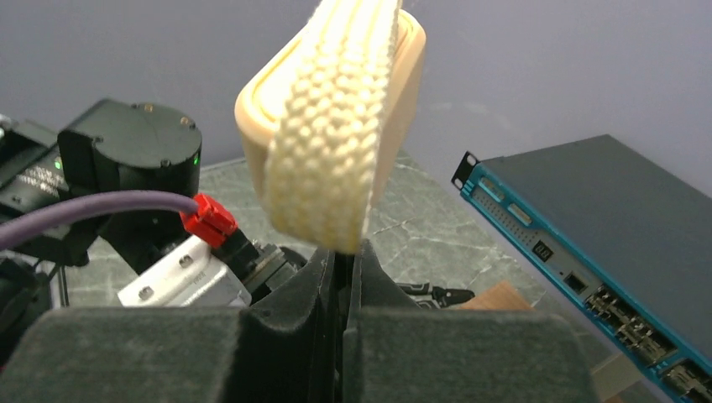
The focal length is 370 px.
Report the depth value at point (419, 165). 0.879 m.
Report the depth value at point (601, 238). 0.319 m.
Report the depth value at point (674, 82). 0.445 m.
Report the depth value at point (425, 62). 0.777 m.
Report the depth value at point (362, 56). 0.065 m.
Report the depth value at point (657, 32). 0.448 m.
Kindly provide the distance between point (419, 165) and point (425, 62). 0.235 m.
